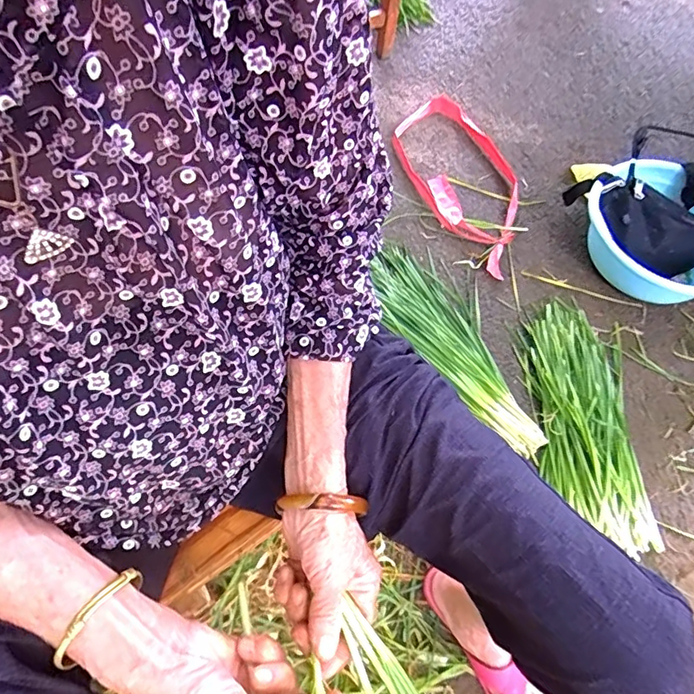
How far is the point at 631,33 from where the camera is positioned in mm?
1483

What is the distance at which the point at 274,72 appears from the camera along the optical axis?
0.23 meters

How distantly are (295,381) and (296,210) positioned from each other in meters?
0.12

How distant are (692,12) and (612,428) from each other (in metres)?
1.63

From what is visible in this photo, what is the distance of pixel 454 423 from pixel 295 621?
0.17 meters

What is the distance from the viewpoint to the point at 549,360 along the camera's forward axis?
0.86m

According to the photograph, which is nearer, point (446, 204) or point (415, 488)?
point (415, 488)

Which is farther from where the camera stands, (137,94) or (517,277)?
(517,277)

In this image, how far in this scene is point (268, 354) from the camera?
0.32 metres

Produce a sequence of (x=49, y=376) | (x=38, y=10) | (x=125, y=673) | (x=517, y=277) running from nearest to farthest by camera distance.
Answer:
(x=38, y=10) → (x=49, y=376) → (x=125, y=673) → (x=517, y=277)

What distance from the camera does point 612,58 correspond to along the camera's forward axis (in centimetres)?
144.8

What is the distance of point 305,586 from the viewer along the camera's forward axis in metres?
0.34

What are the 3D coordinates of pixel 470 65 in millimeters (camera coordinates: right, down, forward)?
(335, -767, 1362)

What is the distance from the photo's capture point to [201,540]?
16.49 inches

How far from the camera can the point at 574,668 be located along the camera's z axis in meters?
0.30

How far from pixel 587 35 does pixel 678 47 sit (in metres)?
0.26

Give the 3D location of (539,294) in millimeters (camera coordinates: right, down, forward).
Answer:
(376, -103, 977)

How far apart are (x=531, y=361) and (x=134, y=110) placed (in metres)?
0.81

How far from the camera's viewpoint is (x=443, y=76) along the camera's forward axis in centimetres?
130.9

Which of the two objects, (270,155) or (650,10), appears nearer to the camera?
(270,155)

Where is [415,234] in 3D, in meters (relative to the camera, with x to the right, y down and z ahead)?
(0.141, -0.230, 1.028)

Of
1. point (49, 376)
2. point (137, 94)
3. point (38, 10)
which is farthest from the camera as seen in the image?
point (49, 376)

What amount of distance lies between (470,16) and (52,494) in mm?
1695
